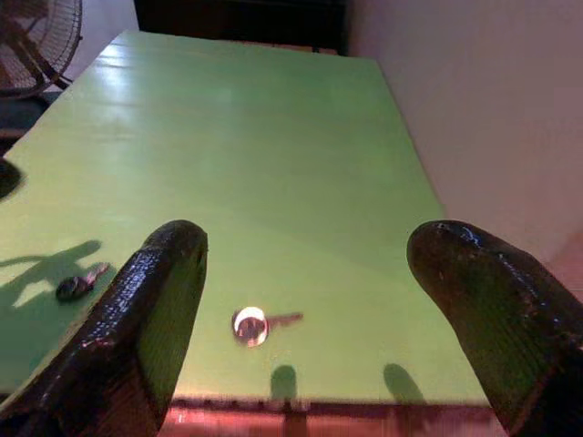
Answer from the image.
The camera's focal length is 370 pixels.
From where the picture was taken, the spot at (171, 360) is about 0.08 meters away.
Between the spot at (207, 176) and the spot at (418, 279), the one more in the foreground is the spot at (418, 279).
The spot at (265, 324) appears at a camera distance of 0.26 meters.
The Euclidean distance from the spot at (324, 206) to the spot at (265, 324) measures 0.14 meters.
